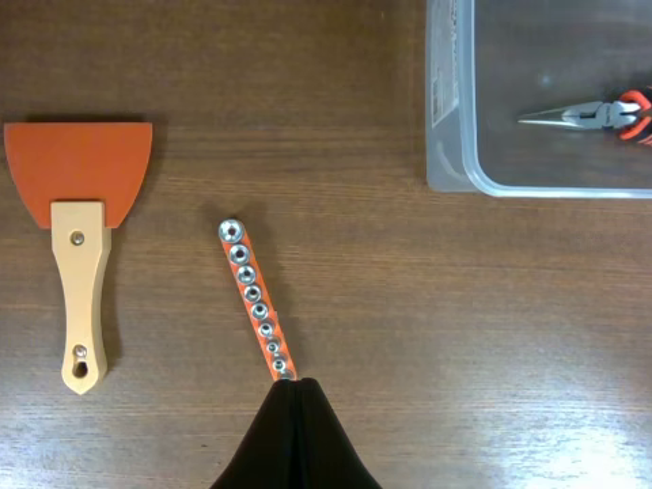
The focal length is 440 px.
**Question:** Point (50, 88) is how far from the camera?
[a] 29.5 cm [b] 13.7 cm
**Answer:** a

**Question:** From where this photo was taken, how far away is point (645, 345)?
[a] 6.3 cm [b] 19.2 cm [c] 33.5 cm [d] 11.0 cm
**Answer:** c

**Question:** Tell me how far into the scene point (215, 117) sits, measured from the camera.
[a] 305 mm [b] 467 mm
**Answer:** a

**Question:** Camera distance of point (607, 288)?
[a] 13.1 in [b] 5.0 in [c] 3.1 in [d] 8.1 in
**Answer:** a

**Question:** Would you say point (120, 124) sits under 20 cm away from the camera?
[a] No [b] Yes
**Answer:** a

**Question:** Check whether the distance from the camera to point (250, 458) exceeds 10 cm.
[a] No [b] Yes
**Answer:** a

